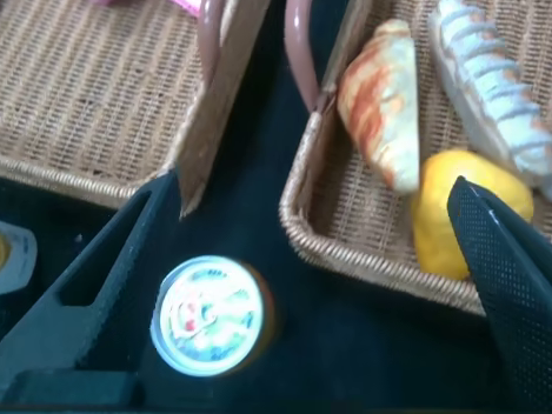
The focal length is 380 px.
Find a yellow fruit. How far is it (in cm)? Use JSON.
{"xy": [437, 235], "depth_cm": 23.4}
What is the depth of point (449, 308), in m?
0.269
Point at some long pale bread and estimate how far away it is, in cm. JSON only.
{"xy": [491, 86], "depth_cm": 24.2}
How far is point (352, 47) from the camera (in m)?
0.271
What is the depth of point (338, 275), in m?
0.283
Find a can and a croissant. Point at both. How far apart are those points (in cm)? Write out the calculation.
Can: at (210, 318), depth ≈ 19.8 cm
Croissant: at (385, 102), depth ≈ 22.9 cm
Offset in the image plane ≈ 15.6 cm
Depth offset = 22.9 − 19.8 = 3.1 cm
Straight-line distance = √(offset in the image plane² + depth offset²) = √(15.6² + 3.1²) = 15.9 cm
